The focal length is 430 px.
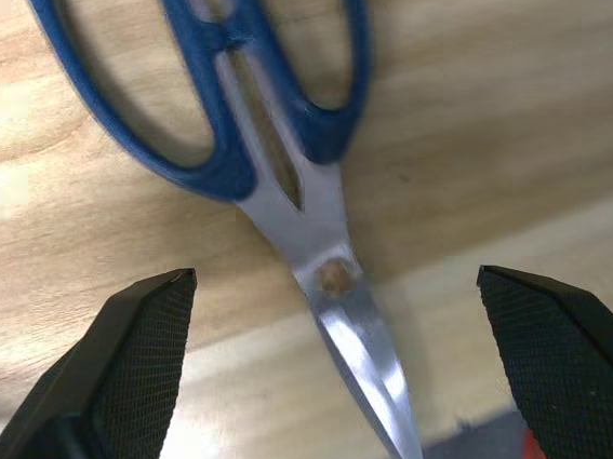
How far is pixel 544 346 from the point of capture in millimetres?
78

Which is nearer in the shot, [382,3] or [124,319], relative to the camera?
[124,319]

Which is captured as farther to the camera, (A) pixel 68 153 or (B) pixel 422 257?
(B) pixel 422 257

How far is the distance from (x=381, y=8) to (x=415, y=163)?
0.046 metres

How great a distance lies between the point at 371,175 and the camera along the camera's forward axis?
5.08 inches

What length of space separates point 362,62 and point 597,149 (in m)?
0.090

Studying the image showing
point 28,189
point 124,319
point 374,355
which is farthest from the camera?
point 374,355

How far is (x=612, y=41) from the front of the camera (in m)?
0.142

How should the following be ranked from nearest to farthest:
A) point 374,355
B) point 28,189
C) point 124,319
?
point 124,319
point 28,189
point 374,355

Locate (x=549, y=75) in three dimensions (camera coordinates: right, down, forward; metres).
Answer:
(0.079, -0.050, 0.139)

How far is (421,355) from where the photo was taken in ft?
0.453

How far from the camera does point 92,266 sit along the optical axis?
0.116m

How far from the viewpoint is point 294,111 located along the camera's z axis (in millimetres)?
116

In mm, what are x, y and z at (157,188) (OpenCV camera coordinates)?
(-41, -11, 117)

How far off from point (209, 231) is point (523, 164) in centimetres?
10.3

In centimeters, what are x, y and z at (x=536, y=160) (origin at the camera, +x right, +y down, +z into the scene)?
(7.6, -2.3, 14.1)

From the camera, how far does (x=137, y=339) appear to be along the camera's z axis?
0.070 metres

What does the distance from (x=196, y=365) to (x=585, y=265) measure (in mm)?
136

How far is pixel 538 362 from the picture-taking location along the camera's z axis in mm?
80

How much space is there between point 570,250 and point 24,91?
0.565 ft

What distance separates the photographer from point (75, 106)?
0.110 m

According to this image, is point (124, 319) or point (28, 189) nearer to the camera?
point (124, 319)

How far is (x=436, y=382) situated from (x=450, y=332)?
0.018 metres
